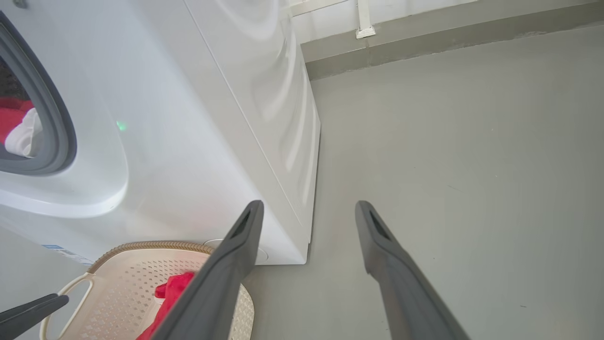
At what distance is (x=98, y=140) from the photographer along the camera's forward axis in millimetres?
248

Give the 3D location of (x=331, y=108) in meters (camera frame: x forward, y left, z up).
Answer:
(0.778, -0.102, 0.273)

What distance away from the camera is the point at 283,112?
38.0cm

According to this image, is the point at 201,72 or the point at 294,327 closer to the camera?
the point at 201,72

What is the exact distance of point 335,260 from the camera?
0.436 m

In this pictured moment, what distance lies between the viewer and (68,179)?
1.033 feet

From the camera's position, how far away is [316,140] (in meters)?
0.628

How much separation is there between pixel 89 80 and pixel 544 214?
0.632 meters

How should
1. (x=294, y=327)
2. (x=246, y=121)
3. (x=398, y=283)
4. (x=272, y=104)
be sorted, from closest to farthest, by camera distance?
(x=398, y=283), (x=246, y=121), (x=272, y=104), (x=294, y=327)

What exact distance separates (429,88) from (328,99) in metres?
0.321

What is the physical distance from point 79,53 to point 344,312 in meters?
0.436

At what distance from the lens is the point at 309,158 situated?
1.719 feet

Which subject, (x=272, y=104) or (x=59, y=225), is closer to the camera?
(x=272, y=104)

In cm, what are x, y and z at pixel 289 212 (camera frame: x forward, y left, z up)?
(35.5, 1.8, -3.5)

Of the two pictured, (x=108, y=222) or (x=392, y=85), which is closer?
(x=108, y=222)

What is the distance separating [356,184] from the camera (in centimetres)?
53.6

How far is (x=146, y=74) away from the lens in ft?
0.548

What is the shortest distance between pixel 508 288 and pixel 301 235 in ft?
1.062

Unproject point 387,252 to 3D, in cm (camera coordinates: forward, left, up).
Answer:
(7.8, -2.9, -2.1)

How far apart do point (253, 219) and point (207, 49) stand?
7.05 inches

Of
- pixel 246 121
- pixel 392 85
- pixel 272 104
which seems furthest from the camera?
pixel 392 85

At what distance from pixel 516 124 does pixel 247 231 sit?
695 millimetres

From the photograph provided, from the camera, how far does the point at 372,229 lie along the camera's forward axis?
9.0 centimetres
